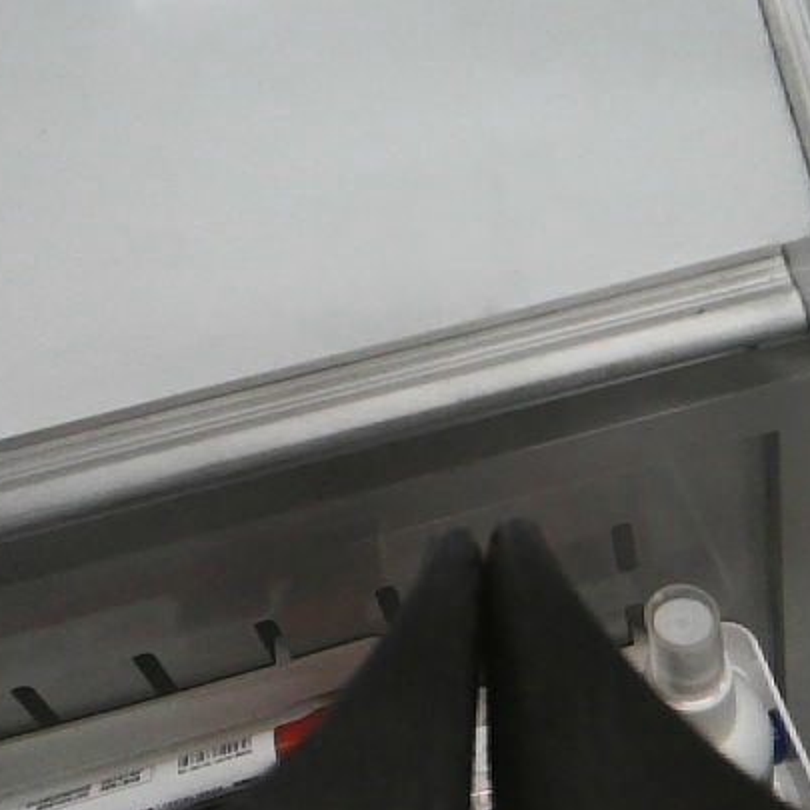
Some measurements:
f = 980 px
[request] what sideways move puts the gripper in line with the spray bottle near <693, 653>? Use a full sentence.
[reply] With respect to the gripper tips, the lateral displacement of the spray bottle near <693, 653> is 51 millimetres to the right.
[request] Tell me whether the hand should shift up or down, as the wrist camera sees it, to point at the spray bottle near <693, 653>. Use a full sentence.
[reply] To line up on the spray bottle near <693, 653>, the camera view shows the gripper should go down.
[request] Robot, how far forward along the tool axis is the spray bottle near <693, 653> from your fingertips? Use a full sentence.
[reply] Along the tool axis, the spray bottle near <693, 653> sits beyond the tool tip by 99 millimetres.
